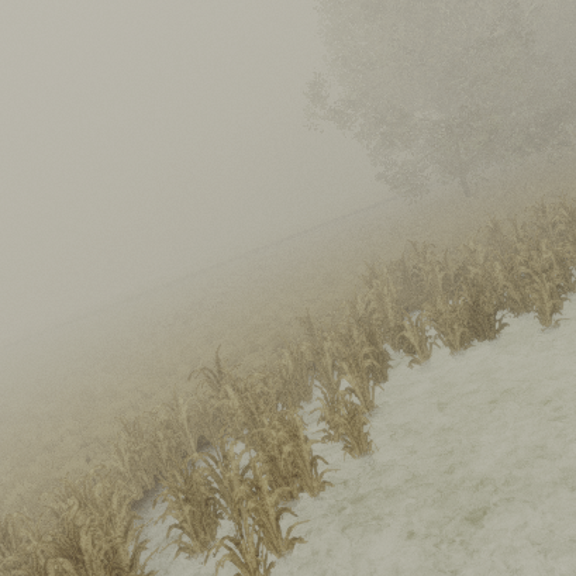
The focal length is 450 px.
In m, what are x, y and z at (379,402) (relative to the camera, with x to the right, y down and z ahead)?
(2.09, 2.50, 10.34)

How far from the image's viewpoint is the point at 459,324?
10379mm

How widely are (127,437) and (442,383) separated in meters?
6.82

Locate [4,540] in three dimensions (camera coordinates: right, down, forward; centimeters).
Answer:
(-421, 372, 774)

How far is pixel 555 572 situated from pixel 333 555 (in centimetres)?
300

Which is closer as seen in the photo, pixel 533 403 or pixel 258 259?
pixel 533 403

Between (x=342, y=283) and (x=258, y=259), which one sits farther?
(x=258, y=259)

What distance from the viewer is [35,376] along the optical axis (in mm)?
26311

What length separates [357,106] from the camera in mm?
24864

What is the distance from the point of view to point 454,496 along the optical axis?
7.25 metres

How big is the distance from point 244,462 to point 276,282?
55.0ft

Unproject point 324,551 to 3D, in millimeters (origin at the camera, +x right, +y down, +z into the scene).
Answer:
(591, 3868, 7247)

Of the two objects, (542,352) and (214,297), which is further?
(214,297)

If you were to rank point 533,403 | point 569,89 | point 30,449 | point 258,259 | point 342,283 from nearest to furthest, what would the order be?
point 533,403, point 30,449, point 342,283, point 569,89, point 258,259

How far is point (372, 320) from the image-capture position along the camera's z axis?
11.2 m

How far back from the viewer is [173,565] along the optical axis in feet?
26.6

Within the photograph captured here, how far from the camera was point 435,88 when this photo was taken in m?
25.5

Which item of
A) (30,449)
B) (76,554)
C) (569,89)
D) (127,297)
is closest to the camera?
(76,554)

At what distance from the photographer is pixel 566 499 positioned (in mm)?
6317

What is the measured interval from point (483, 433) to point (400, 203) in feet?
106

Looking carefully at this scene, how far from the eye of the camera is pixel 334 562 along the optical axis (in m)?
6.99

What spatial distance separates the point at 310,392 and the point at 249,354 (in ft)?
12.3

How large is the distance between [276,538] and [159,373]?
11.1m
